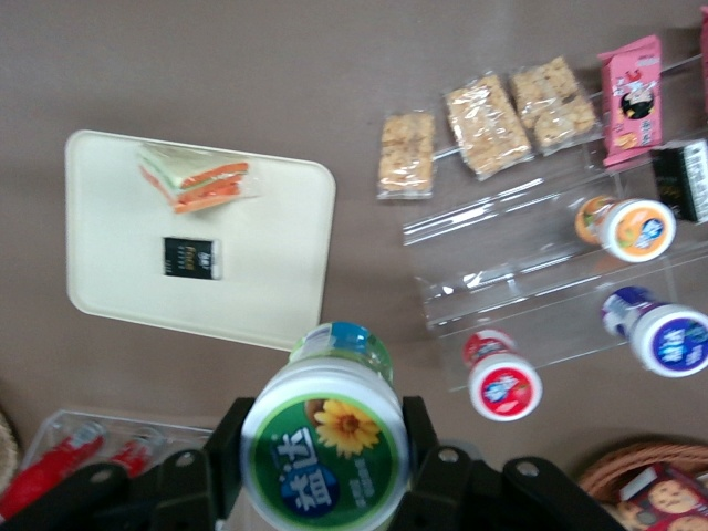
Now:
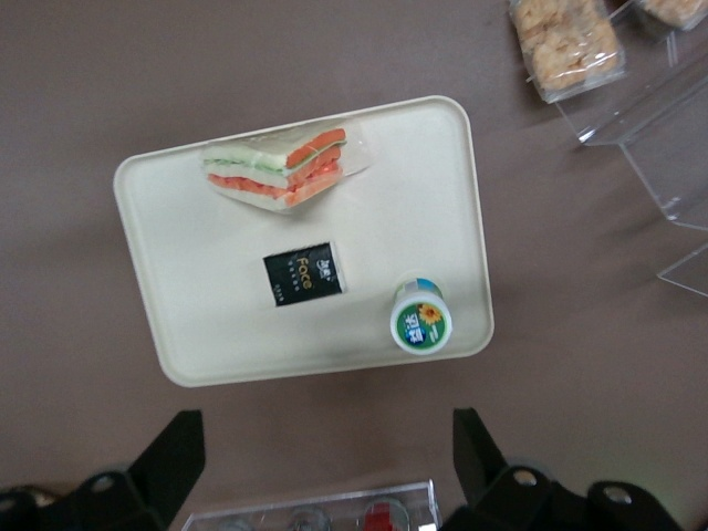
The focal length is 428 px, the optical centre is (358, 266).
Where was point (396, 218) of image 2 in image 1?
[269, 239]
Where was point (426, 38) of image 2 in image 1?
[323, 118]
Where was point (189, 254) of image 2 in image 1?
[112, 215]
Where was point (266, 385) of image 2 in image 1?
[144, 329]
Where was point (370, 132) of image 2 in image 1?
[266, 171]
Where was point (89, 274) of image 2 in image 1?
[29, 205]
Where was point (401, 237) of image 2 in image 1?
[268, 253]
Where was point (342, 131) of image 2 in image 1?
[245, 164]
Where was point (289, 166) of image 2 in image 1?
[183, 187]
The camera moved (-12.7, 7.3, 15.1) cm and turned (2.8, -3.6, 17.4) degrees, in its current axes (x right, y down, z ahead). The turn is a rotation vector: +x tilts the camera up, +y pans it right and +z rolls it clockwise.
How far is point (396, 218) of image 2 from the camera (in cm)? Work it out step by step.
Same point in image 1: (269, 239)
Lens distortion: small
Corrected for the turn = (269, 239) rotated by (-2.8, 3.6, -17.4) degrees = (296, 283)
Disparity in x = 296 - 396 = -100 px
Pixels from centre = 296 - 358 = -62 px
Depth = (focal length · move right - pixels from centre · move ahead) / disparity = (428 · (-12.7) - (-62) · 15.1) / (-100) = (-5435.6 - (-936.2)) / (-100) = -4499.4 / (-100) = 45.0 cm
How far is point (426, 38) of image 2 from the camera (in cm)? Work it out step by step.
Same point in image 1: (323, 118)
Lens distortion: small
Corrected for the turn = (323, 118) rotated by (-2.8, 3.6, -17.4) degrees = (311, 154)
Disparity in y = 154 - 38 = 116 px
Pixels from centre = 154 - 266 = -112 px
Depth = (focal length · move down - pixels from centre · move ahead) / disparity = (428 · 7.3 - (-112) · 15.1) / 116 = (3124.4 - (-1691.2)) / 116 = 4815.6 / 116 = 41.5 cm
